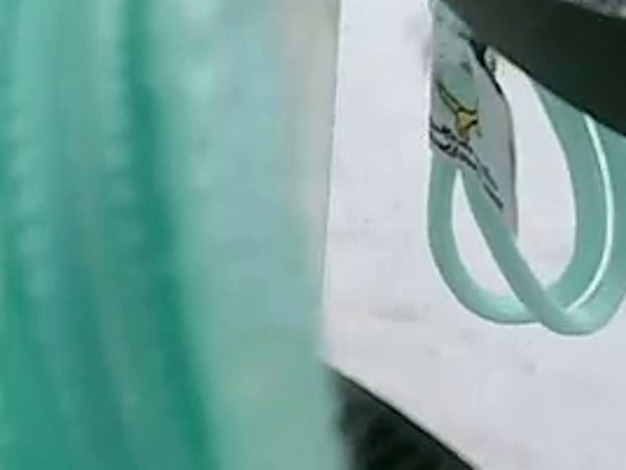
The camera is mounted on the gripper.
How far from the camera would you say the spot at (594, 391) is, in meters? No need to be exact. Digits only.
0.24
Find the distance between the spot at (557, 415) and the camera. Report lengths in meters. No need to be exact. Digits only.
0.24
Figure out whether the spot at (622, 384) or the spot at (370, 235) is nearer the camera.
spot at (622, 384)
The spot at (470, 394) — depth, in meters? No need to be exact. Digits only.
0.25
Between the spot at (370, 235) and the spot at (594, 391), how far is it, in meters? No need to be exact. Digits only.
0.08
